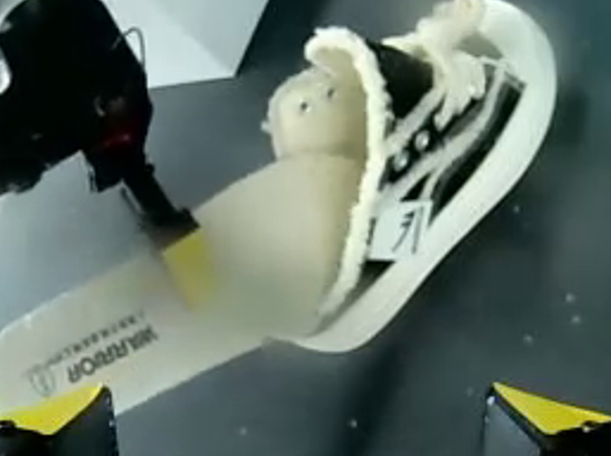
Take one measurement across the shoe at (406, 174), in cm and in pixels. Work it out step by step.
Real span: about 13.5 cm
Endpoints: (297, 74), (468, 232)
Span in the image = sqrt((468 - 297)^2 + (232 - 74)^2) = 233 px
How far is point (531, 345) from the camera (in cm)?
25.2
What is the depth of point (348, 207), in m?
0.26
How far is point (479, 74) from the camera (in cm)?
25.9
